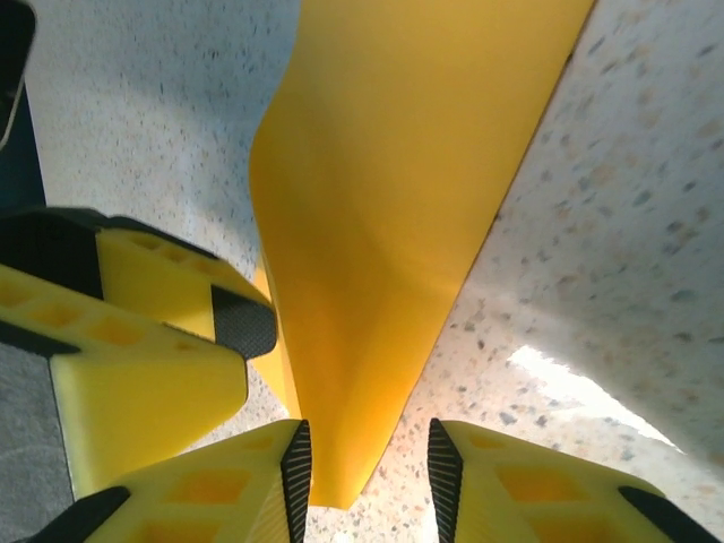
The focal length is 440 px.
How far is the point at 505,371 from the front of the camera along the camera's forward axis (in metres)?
0.117

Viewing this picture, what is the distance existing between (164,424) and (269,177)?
4.24 inches

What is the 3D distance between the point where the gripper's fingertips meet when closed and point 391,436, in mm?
68

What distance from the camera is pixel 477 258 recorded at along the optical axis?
11.6 centimetres

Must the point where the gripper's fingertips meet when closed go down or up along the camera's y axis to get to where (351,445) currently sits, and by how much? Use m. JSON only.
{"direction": "down", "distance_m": 0.030}

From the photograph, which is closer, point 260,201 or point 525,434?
point 525,434

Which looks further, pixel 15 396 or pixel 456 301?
pixel 456 301

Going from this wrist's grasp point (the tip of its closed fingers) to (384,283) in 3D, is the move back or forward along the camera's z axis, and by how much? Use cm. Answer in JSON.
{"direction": "forward", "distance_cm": 4.8}

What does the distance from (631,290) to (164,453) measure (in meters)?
0.106

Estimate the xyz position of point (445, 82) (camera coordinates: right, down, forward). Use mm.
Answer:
(21, -49, 112)

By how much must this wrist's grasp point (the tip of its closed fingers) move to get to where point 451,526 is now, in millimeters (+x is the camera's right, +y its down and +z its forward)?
(14, 9, -16)

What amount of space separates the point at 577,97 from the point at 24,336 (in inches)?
4.69

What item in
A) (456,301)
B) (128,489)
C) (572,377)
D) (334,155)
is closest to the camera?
(128,489)

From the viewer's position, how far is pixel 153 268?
5.33 inches

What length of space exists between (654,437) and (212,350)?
100 millimetres

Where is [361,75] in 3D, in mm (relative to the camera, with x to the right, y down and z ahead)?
(-1, -60, 131)

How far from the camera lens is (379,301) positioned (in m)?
0.143

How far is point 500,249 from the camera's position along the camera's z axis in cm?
11.1

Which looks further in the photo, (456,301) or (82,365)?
(456,301)

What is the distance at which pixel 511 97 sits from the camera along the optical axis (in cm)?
10.1

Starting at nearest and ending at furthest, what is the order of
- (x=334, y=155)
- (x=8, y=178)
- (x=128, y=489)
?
(x=128, y=489) < (x=334, y=155) < (x=8, y=178)

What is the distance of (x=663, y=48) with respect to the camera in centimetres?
7.9

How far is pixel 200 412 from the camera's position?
0.331 ft

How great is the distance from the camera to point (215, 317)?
0.138m

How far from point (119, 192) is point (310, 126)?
23.9 centimetres

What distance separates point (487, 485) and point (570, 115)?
7.5 centimetres

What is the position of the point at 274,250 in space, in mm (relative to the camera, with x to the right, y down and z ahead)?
(-36, -10, 177)
